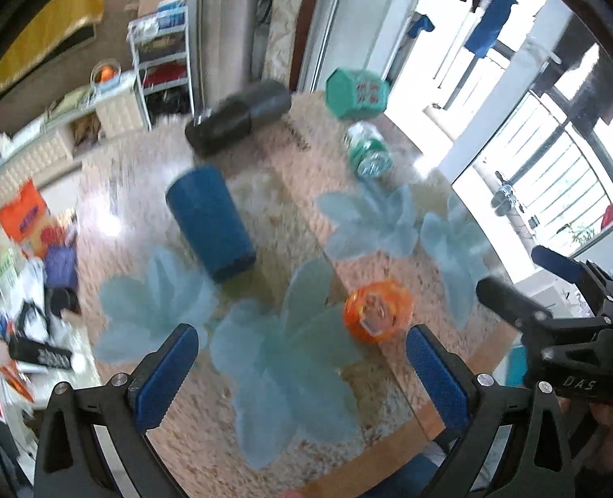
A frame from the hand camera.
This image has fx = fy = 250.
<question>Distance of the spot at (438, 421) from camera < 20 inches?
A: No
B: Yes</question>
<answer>B</answer>
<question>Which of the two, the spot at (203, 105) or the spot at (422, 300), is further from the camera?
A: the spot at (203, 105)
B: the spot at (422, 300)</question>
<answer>A</answer>
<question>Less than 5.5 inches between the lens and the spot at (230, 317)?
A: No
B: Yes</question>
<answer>A</answer>
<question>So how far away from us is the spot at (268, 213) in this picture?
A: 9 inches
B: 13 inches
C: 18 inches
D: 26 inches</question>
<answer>B</answer>
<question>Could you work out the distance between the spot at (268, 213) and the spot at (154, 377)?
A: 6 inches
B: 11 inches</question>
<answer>B</answer>
